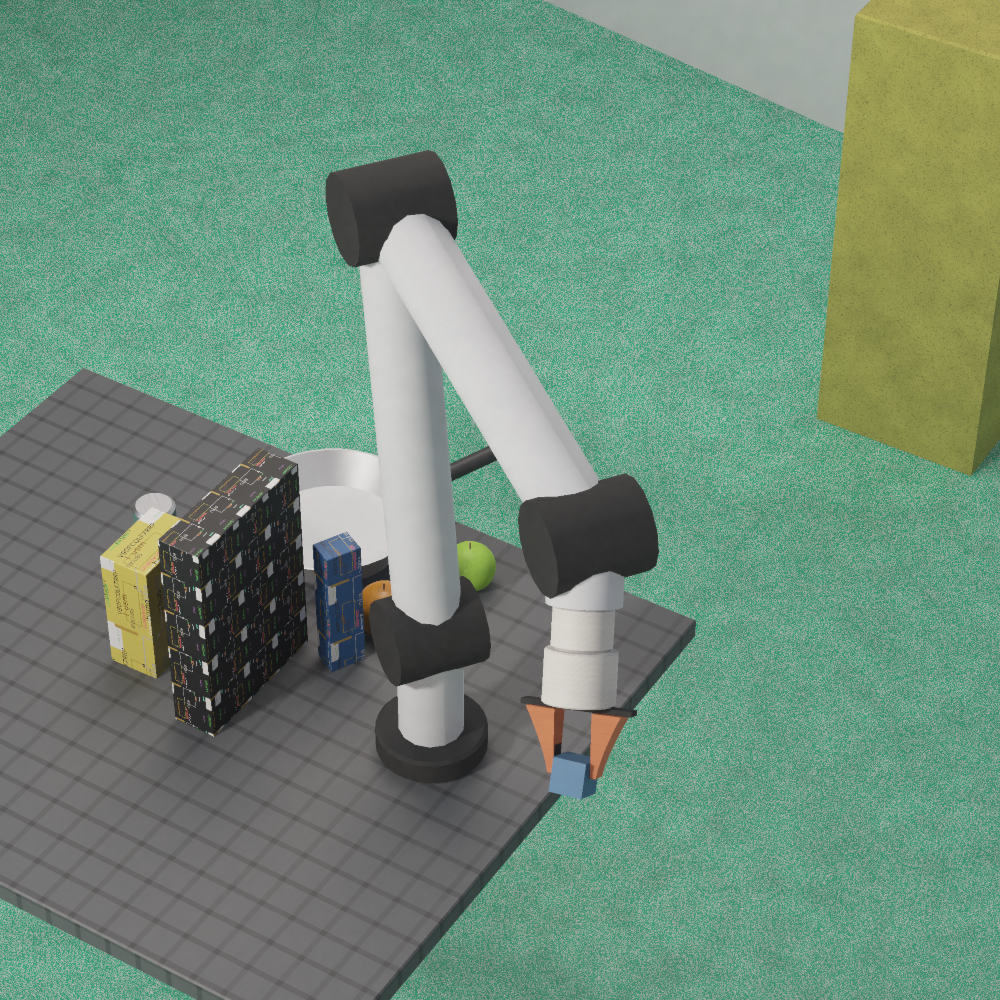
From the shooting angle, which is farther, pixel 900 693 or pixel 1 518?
pixel 900 693

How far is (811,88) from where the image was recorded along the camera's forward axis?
5.68 metres

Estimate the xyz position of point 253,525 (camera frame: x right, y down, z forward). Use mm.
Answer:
(-284, 29, 3279)

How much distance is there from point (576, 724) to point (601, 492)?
0.63 meters

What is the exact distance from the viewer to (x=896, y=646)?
454.8 centimetres

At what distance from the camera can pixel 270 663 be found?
3.44 m

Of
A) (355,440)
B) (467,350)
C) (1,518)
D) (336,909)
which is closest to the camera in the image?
(467,350)

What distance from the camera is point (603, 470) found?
16.016 feet

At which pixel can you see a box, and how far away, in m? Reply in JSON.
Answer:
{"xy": [234, 590], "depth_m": 3.295}

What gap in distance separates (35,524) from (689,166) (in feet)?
7.42

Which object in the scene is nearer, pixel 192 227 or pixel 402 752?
pixel 402 752

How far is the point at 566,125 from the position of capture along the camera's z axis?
5707mm

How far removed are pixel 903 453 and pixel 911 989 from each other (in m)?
1.20

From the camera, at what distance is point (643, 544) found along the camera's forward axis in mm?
2821

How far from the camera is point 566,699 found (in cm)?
283.4

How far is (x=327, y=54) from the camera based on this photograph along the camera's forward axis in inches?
232.72

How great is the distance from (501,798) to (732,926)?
904mm

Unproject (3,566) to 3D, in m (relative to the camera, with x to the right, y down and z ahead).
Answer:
(-0.630, 0.084, 3.609)
